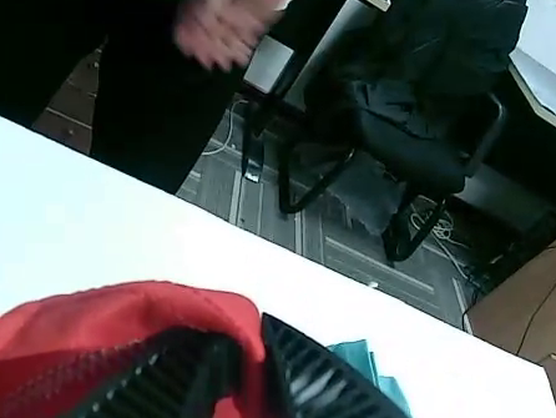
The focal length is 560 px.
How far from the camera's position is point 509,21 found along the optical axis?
177.7 cm

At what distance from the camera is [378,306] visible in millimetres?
530

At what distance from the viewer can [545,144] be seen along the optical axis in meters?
2.018

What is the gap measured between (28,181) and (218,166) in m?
1.381

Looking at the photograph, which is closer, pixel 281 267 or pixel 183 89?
pixel 281 267

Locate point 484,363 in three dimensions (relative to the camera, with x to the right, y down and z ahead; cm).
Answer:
(20.6, 15.4, 55.4)

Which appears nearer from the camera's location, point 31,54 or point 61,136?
point 31,54

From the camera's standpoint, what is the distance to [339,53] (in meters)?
1.965

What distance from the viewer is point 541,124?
1970 millimetres

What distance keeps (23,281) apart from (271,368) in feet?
0.951

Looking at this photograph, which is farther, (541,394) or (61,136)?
(61,136)

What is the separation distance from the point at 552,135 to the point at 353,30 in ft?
2.583

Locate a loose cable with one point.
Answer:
(228, 139)

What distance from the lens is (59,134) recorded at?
49.44 inches

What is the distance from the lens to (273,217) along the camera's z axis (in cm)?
176.7

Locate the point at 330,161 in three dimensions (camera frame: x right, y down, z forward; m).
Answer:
(0.199, -0.177, 2.126)

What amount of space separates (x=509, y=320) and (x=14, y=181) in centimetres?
173.9

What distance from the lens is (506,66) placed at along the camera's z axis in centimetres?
182.5
